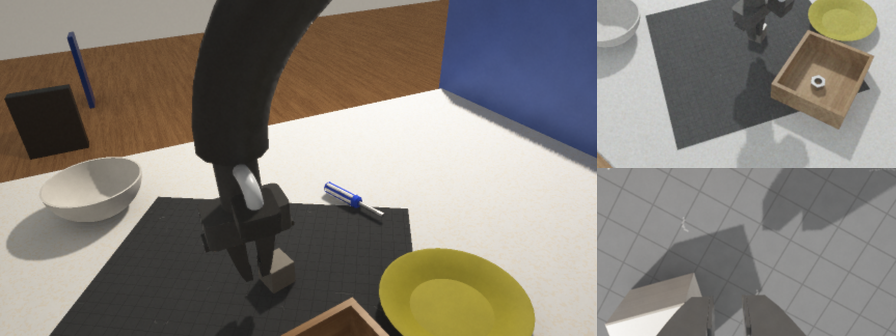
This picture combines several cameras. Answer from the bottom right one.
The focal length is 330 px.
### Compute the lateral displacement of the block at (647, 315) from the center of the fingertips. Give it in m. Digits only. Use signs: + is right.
-0.030

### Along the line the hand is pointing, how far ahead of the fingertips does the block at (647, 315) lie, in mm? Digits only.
5

